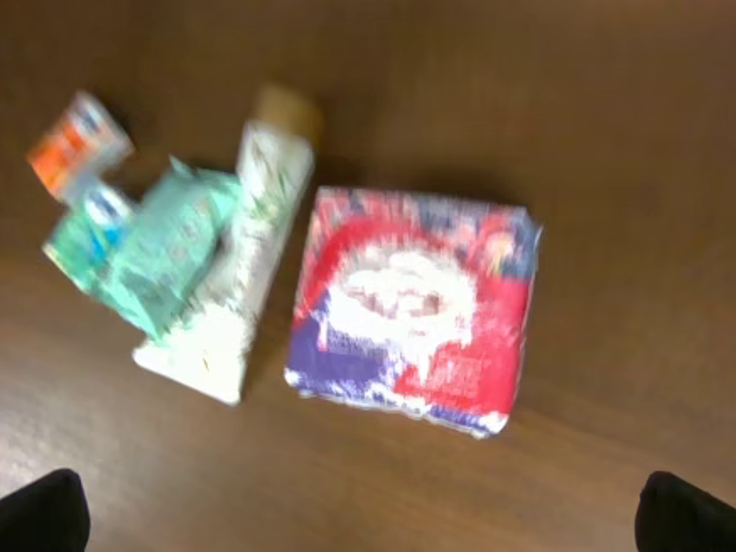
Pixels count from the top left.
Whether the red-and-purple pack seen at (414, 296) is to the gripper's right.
Yes.
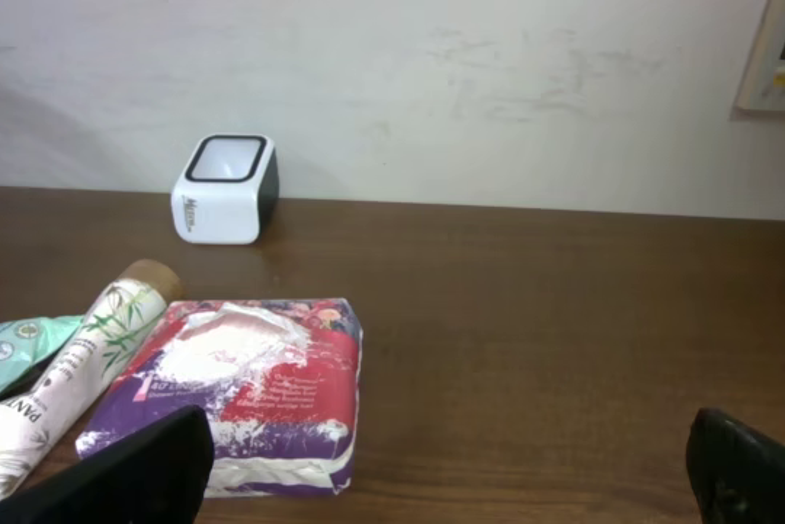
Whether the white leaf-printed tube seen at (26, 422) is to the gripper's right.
No.
